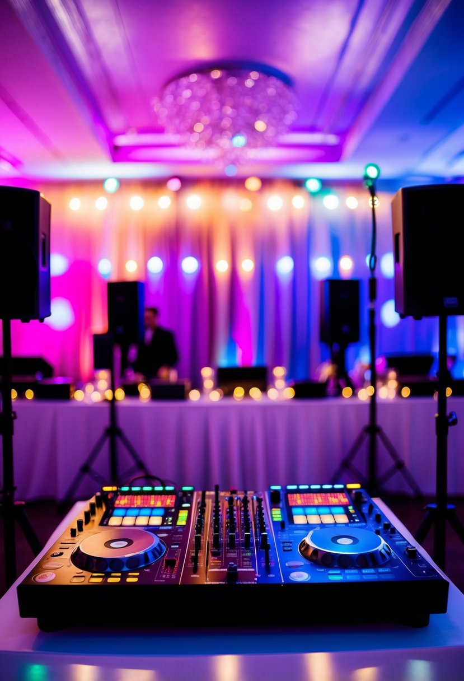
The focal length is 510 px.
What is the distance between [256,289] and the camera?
21.0 feet

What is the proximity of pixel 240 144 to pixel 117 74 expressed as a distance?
1.12 m

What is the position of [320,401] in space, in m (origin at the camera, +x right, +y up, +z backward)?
(0.69, -0.48, -4.00)

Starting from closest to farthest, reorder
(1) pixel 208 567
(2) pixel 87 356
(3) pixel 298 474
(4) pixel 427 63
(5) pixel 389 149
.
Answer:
1. (1) pixel 208 567
2. (4) pixel 427 63
3. (3) pixel 298 474
4. (5) pixel 389 149
5. (2) pixel 87 356

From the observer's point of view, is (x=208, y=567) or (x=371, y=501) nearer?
(x=208, y=567)

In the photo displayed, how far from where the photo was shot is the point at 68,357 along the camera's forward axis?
6.46 metres

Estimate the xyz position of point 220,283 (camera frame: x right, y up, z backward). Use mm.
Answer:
(-147, 720, -6398)

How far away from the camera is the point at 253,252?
6.40 meters

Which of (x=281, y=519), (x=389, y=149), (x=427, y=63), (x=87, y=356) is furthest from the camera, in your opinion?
(x=87, y=356)

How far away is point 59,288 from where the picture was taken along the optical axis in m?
6.39

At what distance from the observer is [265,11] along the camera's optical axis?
316cm

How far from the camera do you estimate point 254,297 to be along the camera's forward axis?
6.41 metres

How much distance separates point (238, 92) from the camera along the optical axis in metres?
3.94

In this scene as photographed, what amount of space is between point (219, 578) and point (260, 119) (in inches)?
154

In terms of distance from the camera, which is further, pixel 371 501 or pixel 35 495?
pixel 35 495

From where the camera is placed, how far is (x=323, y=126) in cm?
520

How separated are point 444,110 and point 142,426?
346 cm

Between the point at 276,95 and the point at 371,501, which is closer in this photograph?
the point at 371,501

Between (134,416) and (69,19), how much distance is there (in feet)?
9.04

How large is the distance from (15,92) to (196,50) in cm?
134

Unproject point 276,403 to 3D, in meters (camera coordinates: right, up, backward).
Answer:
(0.34, -0.48, -3.90)

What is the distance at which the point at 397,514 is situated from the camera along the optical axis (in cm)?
363

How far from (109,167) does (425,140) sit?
10.8 ft
